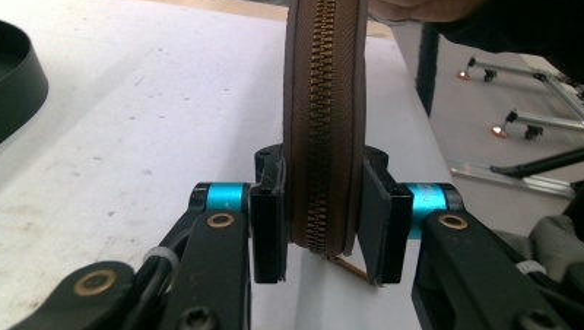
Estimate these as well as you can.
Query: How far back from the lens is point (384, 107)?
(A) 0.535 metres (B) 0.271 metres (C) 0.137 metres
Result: (B) 0.271 metres
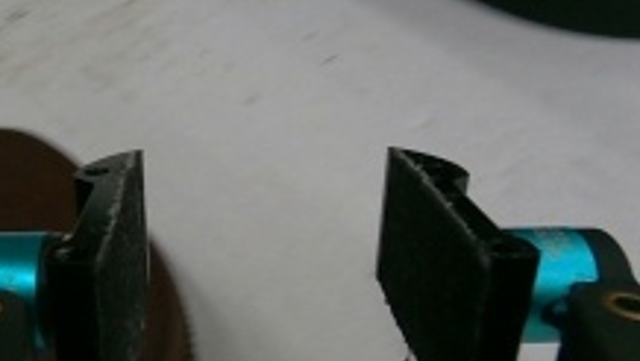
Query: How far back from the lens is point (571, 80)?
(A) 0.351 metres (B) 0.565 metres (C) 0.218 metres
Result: (C) 0.218 metres
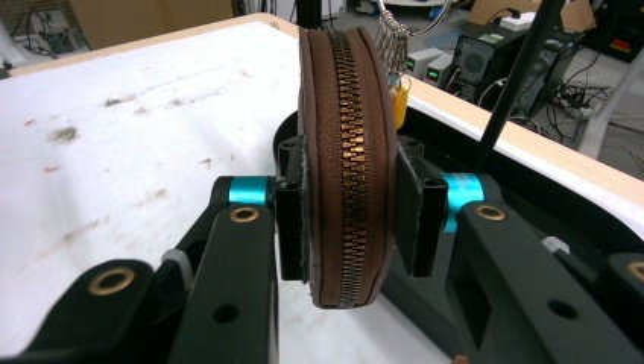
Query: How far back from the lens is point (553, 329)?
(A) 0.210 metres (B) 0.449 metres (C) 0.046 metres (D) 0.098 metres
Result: (C) 0.046 metres
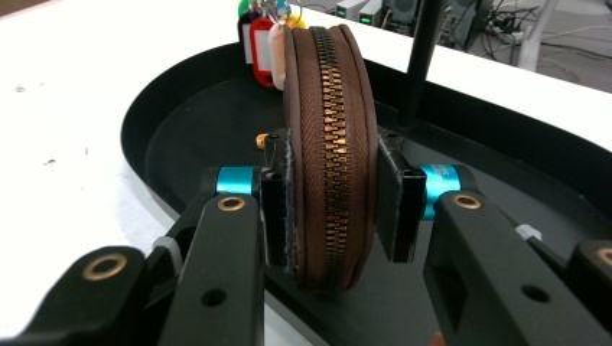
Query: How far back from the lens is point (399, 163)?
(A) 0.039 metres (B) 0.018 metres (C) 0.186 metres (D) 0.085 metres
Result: (D) 0.085 metres
